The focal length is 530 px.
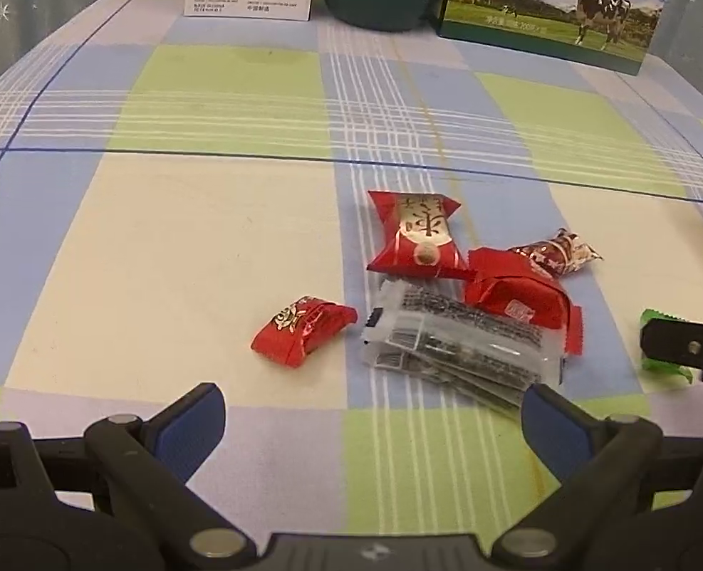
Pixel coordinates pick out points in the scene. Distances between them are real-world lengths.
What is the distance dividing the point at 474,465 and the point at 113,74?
0.379 metres

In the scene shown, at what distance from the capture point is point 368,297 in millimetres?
251

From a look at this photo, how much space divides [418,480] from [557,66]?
1.635 ft

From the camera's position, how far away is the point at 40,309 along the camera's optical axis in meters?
0.216

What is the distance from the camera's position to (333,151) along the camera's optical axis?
33.2 centimetres

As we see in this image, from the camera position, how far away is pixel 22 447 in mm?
79

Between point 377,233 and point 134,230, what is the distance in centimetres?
12.9

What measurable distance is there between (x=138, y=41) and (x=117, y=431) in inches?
17.19

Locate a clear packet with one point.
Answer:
(460, 342)

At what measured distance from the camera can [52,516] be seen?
0.060 meters

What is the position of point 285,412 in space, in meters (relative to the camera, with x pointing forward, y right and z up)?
(0.203, -0.026, -0.050)

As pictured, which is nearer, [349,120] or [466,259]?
[466,259]

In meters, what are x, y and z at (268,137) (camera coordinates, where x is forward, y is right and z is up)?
(0.333, -0.054, 0.095)

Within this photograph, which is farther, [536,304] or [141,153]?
[141,153]

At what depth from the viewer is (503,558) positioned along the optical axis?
0.058m

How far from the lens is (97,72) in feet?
1.211

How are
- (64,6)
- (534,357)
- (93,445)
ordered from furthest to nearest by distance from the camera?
(64,6), (534,357), (93,445)

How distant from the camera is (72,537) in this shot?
57 mm

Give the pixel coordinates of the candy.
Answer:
(666, 368)
